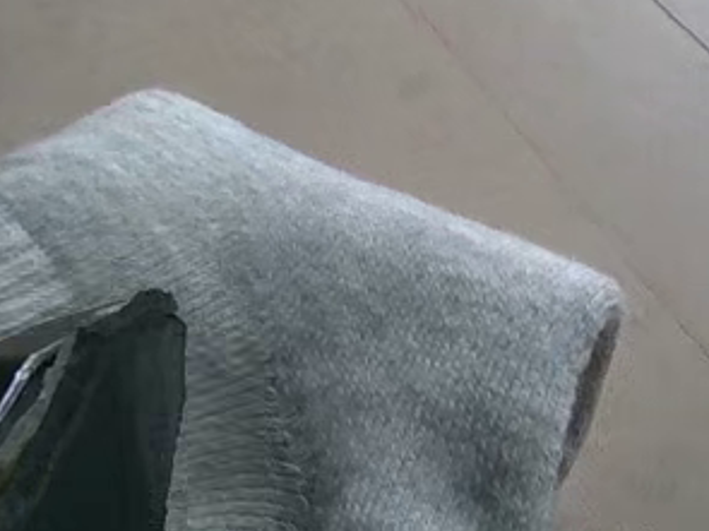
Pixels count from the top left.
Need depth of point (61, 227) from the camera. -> about 13 centimetres
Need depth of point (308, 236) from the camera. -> about 13 centimetres
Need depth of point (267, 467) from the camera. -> about 12 centimetres
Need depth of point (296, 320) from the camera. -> about 12 centimetres
